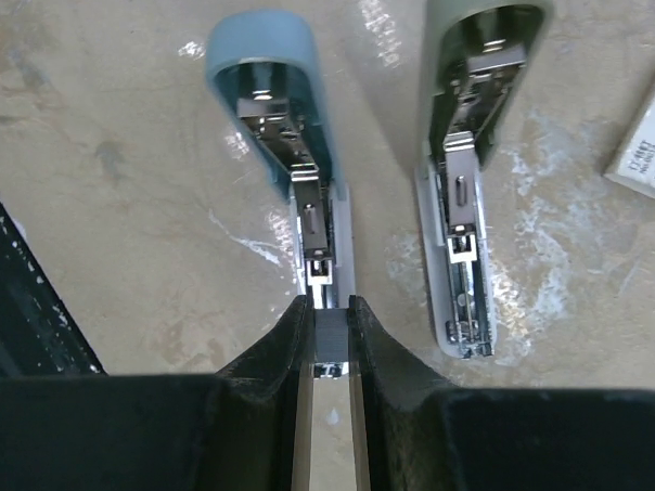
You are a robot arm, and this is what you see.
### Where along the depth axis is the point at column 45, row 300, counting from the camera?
24.0 centimeters

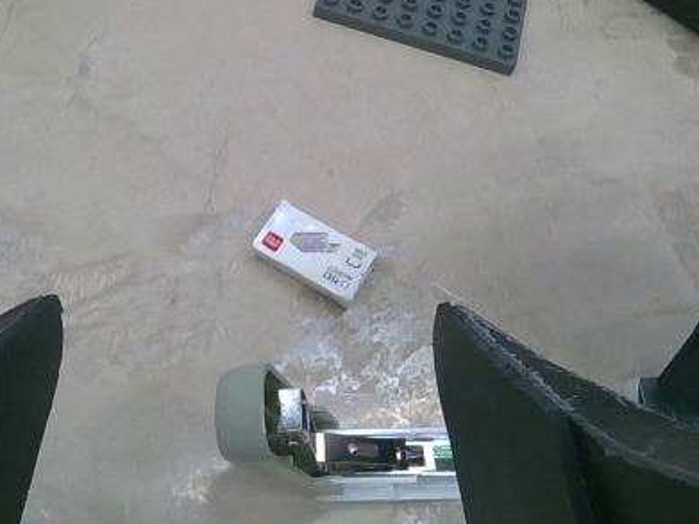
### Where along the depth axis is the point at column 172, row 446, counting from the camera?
29.8 centimeters

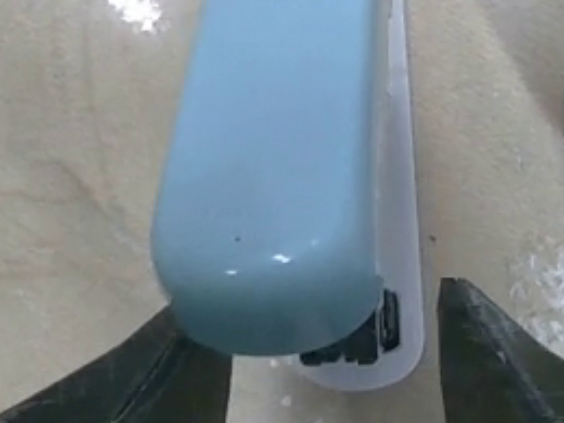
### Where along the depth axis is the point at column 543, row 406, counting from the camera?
8.7 centimeters

